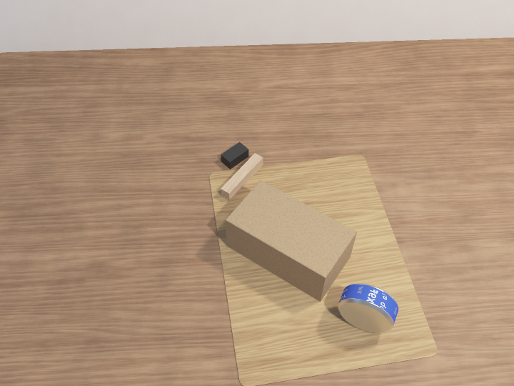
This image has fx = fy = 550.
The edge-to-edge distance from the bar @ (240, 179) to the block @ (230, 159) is 17 millimeters.
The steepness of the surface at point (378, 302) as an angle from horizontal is 14°.
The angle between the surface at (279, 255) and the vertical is 1°.
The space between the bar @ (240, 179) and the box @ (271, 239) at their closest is 53 millimeters.
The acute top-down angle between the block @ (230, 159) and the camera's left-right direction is 43°.
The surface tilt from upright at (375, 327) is 0°.
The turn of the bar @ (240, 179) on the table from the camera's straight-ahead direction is 35°.
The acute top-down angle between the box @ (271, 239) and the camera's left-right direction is 34°.
